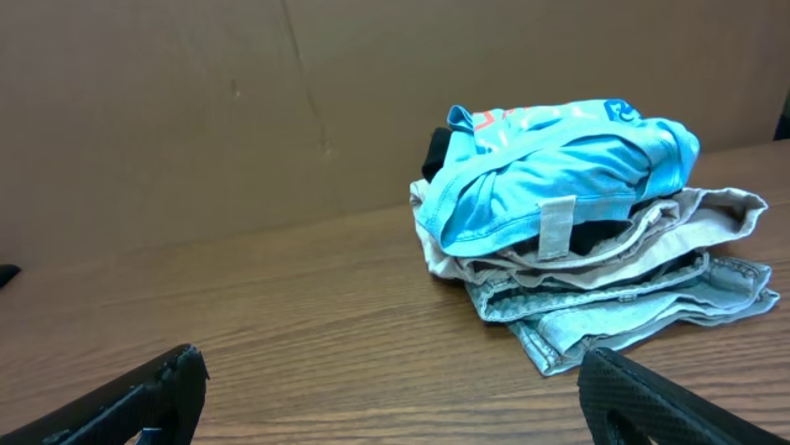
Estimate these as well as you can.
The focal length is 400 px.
Question: How much reach is still needed along the approach axis to get level with the blue fabric at (580, 148)? Round it. Tell me briefly.
Answer: Around 23 centimetres forward.

Question: gripper has to go right for the blue fabric at (580, 148)?
Answer: yes

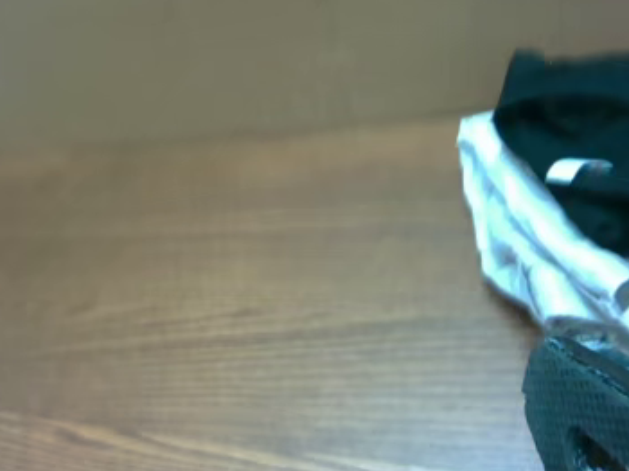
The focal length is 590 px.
Question: How much reach is still needed along the approach axis to get level with the white tag at (563, 171)? Round it. Tell me briefly.
Answer: Around 29 centimetres forward.

Question: gripper has to go right for the white tag at (563, 171)?
Answer: yes

